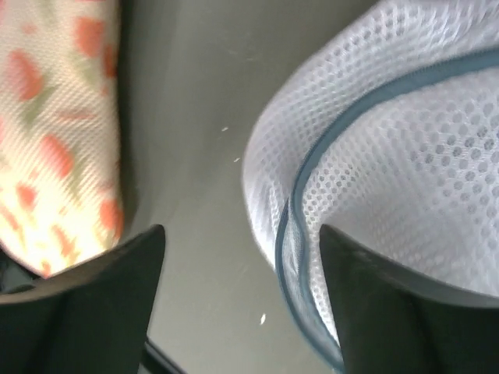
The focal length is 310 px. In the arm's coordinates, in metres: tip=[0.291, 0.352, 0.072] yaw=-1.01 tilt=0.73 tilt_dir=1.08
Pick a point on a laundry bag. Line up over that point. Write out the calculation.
Laundry bag: pixel (375, 146)
Where the gripper would land: (253, 221)
Error right in the image ≈ 0.056 m
Error up in the image ≈ 0.043 m
Image right, in the arm's axes = (cos(yaw), sin(yaw)) = (cos(-1.01), sin(-1.01)) = (0.532, -0.847)
Image up, in the arm's axes = (-sin(yaw), cos(yaw)) = (0.847, 0.532)
Move = error right · image right + error up · image up = 0.056 · (0.532, -0.847) + 0.043 · (0.847, 0.532) = (0.066, -0.025) m
New position = tip + move = (0.291, 0.352) + (0.066, -0.025) = (0.357, 0.327) m
Length of the move = √(0.066² + (-0.025)²) = 0.071 m
Lined up before moving (within 0.02 m)? 0.071 ≥ 0.02, so no
